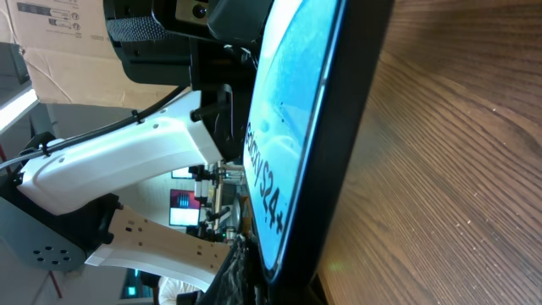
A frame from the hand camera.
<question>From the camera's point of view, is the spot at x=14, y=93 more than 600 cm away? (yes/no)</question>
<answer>no</answer>
